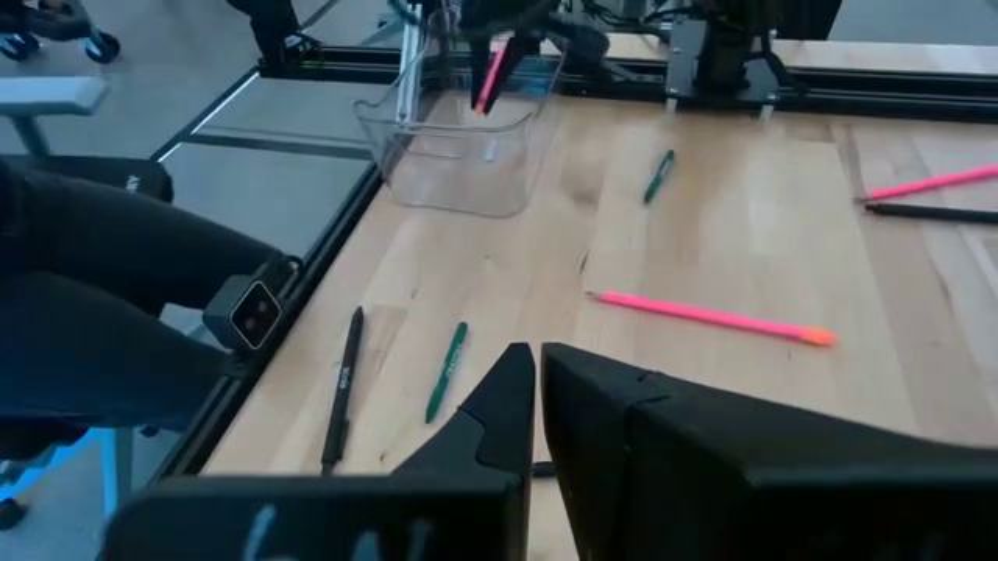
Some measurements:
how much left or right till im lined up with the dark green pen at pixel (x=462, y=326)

left: 3.9 cm

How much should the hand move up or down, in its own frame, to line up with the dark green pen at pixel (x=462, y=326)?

down: 12.6 cm

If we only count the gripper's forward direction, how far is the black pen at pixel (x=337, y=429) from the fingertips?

20.7 cm

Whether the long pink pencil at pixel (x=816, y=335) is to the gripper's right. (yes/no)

yes

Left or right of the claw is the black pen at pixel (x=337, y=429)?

left

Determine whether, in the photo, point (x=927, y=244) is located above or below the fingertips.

above

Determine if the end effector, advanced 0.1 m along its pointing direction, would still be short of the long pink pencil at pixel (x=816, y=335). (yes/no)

yes

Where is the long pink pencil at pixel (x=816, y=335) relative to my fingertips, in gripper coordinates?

right: 23.5 cm, down: 12.0 cm, forward: 25.2 cm

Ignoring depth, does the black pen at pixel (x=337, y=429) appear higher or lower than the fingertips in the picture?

lower

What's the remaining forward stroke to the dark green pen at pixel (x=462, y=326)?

28.3 cm

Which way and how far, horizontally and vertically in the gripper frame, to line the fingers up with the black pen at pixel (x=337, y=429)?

left: 12.5 cm, down: 17.2 cm

